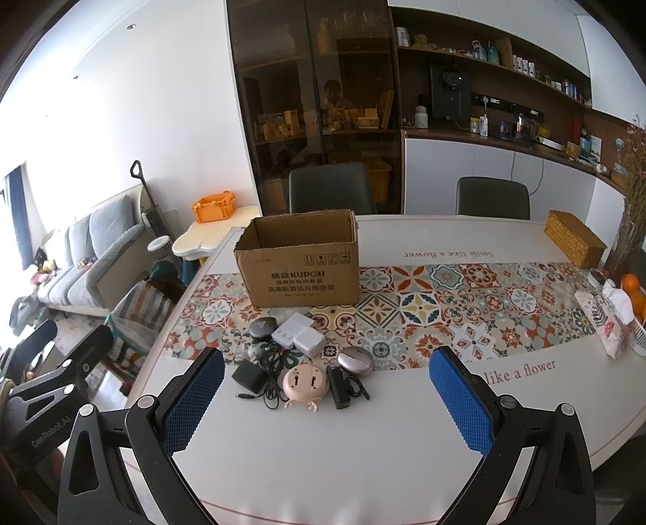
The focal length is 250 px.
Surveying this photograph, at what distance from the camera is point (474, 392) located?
7.1 cm

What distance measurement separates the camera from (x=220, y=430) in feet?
1.053

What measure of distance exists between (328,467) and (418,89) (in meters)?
1.775

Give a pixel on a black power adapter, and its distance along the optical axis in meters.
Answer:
(248, 378), 0.372 meters

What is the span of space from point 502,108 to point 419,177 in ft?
3.154

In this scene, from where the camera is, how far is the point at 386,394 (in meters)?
0.353

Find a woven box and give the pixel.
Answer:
(573, 238)

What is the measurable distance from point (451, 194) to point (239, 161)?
1413 millimetres

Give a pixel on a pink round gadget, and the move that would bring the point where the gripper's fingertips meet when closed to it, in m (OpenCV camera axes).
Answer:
(304, 384), offset (-0.035, 0.123, 0.221)

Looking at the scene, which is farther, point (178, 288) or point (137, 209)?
point (137, 209)

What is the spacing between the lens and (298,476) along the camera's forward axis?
26.3 centimetres

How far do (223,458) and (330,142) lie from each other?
1.410m

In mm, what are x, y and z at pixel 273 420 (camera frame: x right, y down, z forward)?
(-83, 221, 336)

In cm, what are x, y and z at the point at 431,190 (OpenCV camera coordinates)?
(54.7, -45.9, 117.3)

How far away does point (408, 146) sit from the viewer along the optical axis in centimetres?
104.8

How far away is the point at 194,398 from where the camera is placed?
7.8cm

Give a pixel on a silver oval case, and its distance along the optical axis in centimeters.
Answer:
[354, 358], 38.1 centimeters

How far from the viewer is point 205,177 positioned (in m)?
1.650

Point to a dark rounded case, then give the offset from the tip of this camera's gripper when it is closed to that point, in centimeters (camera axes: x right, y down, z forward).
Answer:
[263, 326], offset (-12.3, 5.6, 32.9)

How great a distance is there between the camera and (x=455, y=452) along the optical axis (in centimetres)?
25.6

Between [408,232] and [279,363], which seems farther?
[408,232]

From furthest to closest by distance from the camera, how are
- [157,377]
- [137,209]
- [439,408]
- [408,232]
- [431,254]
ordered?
[137,209] > [408,232] > [431,254] > [157,377] > [439,408]
